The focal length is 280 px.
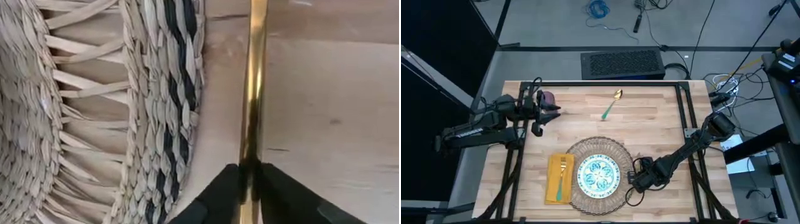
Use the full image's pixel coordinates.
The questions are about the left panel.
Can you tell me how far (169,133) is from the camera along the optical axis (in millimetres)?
122

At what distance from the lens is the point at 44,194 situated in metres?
0.155

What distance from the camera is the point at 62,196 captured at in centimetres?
15.2

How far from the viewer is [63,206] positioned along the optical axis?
0.155m

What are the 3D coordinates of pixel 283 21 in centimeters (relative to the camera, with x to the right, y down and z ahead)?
(3.0, -3.2, 9.9)

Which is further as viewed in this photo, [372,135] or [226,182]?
[372,135]

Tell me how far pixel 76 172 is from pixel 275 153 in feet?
0.324

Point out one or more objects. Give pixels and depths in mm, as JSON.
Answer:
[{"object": "thin gold utensil", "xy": [255, 63], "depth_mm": 105}, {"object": "mat", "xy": [150, 97], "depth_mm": 118}]

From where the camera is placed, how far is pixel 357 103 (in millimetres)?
102

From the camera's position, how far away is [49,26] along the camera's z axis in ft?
0.388

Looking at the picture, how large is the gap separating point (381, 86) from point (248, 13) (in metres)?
0.055

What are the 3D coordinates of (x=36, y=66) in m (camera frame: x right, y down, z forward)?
(-0.069, -0.019, 0.126)

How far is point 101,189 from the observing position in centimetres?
14.3

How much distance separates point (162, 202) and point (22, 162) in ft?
0.248

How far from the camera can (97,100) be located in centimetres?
12.5

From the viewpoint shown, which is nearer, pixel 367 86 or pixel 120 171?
pixel 367 86

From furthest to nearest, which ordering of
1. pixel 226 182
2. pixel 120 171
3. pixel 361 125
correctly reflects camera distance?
pixel 120 171
pixel 361 125
pixel 226 182

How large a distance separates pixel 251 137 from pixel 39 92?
0.095m
